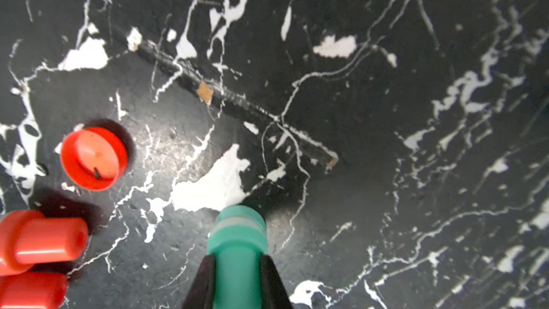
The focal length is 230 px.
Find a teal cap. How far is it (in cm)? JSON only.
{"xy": [238, 214], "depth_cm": 9.7}
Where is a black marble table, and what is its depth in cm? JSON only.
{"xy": [385, 33], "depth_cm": 7.8}
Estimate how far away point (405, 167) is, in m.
0.092
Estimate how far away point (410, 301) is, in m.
0.112
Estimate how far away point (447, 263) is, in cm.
10.4
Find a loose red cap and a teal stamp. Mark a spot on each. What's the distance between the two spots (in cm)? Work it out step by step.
Loose red cap: pixel (93, 159), depth ~ 9.6 cm
Teal stamp: pixel (236, 258), depth ~ 8.4 cm
Gap across the image ~ 6.8 cm
Depth gap = 9.6 - 8.4 = 1.2 cm
Straight-line distance = sqrt(gap across the image**2 + depth gap**2) = sqrt(6.8**2 + 1.2**2) = 6.9 cm
